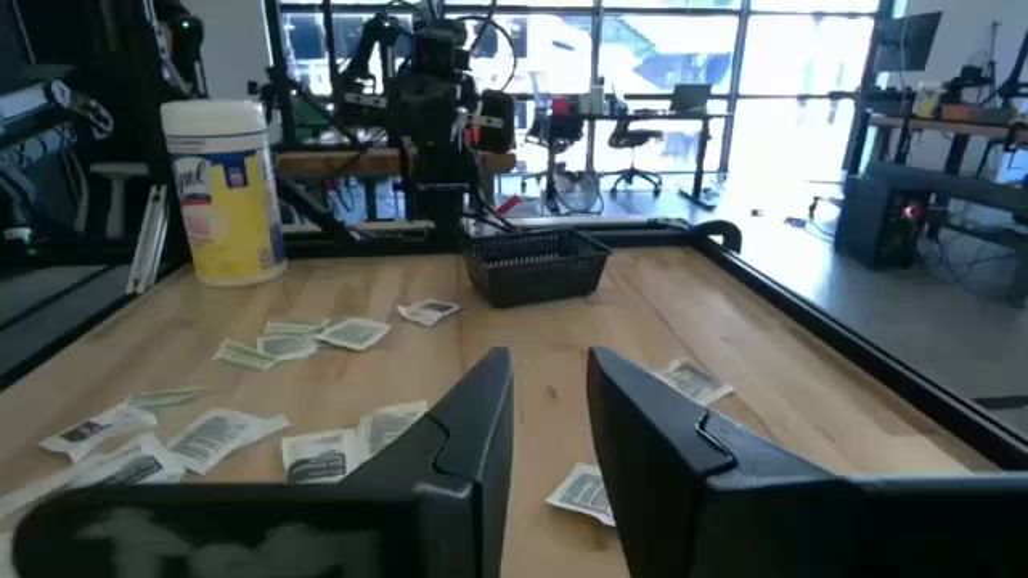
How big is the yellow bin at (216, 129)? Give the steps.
Real size ≈ 21.2 cm
Edge pixels: (210, 99), (241, 285)
Size in the image = √((241 - 210)² + (285 - 99)²) = 189 px
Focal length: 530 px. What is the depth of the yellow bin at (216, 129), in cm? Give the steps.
Depth = focal length × real size / size in the image = 530 × 21.2 / 189 = 59.4 cm
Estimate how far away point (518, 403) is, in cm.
40.9
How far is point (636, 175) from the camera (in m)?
4.34
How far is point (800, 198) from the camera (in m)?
4.24
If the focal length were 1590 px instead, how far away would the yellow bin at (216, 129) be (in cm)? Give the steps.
Depth = focal length × real size / size in the image = 1590 × 21.2 / 189 = 178.3 cm
